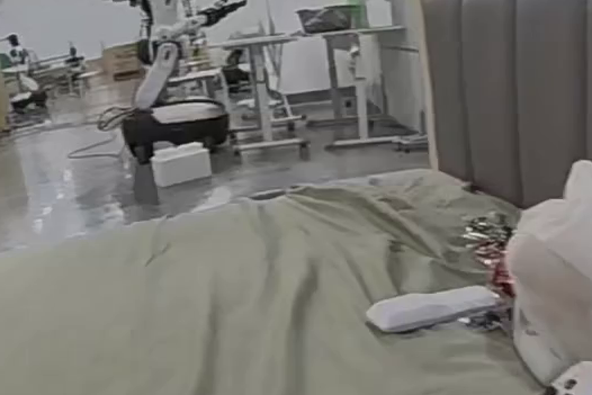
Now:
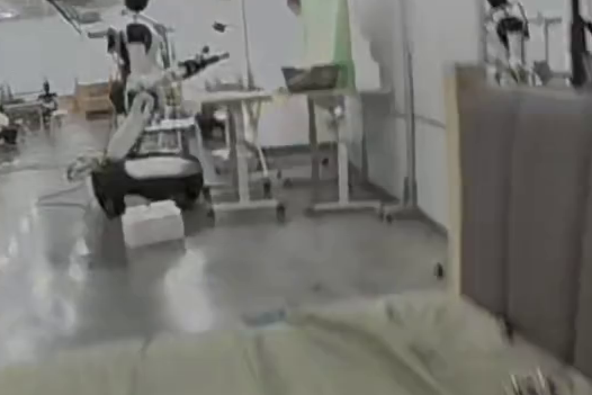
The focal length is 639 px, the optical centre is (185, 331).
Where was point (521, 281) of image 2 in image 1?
[479, 149]
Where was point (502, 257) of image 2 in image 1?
[464, 130]
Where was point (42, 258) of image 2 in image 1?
[75, 204]
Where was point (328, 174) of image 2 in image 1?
[349, 115]
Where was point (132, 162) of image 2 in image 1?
[159, 109]
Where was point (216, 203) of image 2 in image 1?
[242, 144]
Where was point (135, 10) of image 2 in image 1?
out of view
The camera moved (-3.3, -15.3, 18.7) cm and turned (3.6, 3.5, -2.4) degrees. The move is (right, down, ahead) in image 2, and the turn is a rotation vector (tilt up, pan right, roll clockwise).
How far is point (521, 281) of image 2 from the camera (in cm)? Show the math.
In image 1: (479, 149)
Lens distortion: too large to triangulate
Depth ≈ 80.5 cm
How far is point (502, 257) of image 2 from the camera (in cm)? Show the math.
In image 1: (464, 130)
Lens distortion: too large to triangulate
Depth ≈ 84.7 cm
